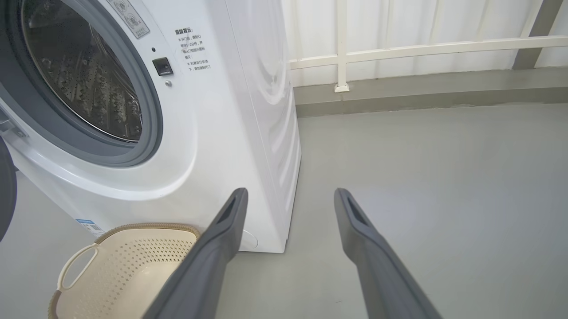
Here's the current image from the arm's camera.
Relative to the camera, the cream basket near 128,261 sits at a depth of 53 centimetres.
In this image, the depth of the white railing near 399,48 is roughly 95 centimetres.
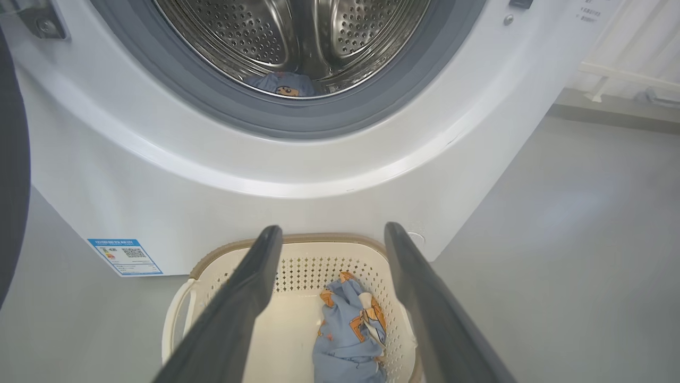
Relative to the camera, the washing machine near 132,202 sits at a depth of 30 centimetres.
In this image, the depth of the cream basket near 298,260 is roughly 42 centimetres.
